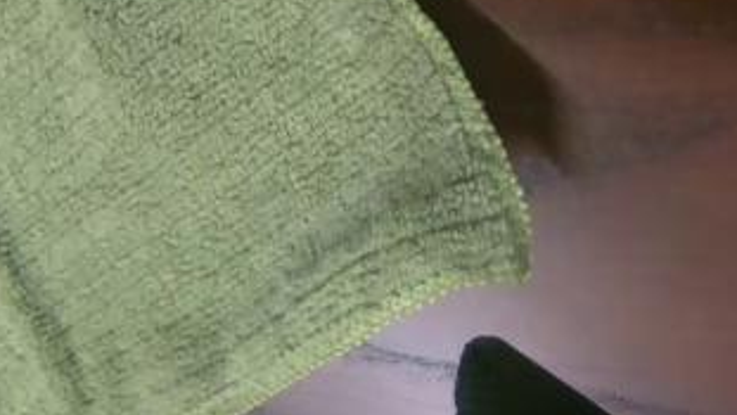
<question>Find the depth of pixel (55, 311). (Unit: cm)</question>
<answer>Estimated at 21.9 cm.</answer>
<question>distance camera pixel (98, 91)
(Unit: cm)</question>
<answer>About 19.3 cm from the camera.</answer>
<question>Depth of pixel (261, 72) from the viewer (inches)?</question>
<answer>The depth is 7.1 in.</answer>
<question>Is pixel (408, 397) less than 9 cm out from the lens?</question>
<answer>no</answer>
